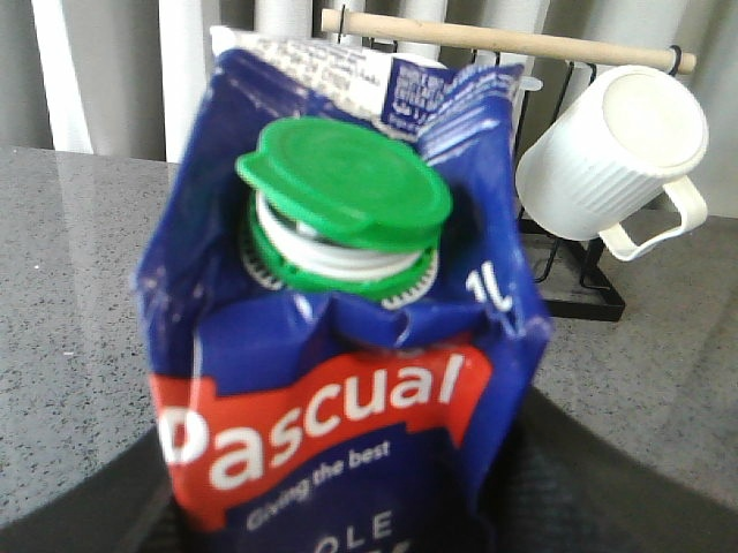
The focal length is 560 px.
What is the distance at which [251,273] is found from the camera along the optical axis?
0.242 feet

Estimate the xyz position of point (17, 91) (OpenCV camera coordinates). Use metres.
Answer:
(-0.338, -0.153, 0.548)

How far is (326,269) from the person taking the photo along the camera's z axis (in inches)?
2.85

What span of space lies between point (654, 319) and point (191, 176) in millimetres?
430

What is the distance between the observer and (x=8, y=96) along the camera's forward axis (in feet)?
1.787

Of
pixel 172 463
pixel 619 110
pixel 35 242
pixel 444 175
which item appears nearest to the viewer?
pixel 172 463

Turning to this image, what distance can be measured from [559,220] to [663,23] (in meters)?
0.249

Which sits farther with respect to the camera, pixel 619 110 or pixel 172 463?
pixel 619 110

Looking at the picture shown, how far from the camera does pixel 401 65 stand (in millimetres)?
96

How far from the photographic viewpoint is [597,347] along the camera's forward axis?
15.04 inches

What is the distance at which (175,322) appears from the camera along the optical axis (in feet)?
0.210

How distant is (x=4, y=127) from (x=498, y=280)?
62.2 centimetres

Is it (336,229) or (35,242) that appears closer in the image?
(336,229)

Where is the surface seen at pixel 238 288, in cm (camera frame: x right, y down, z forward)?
(-1.7, 0.5, 7.1)

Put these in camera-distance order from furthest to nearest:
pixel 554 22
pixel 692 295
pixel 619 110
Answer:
pixel 554 22
pixel 692 295
pixel 619 110

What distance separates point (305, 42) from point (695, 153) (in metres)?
0.304

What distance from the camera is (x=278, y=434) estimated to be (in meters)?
0.069

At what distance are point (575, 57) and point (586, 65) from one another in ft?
0.096

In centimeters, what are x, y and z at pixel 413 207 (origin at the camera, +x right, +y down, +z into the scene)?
(0.6, -0.6, 7.6)

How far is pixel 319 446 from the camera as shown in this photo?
0.075 metres

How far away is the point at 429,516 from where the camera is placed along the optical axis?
91 mm

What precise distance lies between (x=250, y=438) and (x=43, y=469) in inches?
9.83

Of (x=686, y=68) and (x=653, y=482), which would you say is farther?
(x=686, y=68)
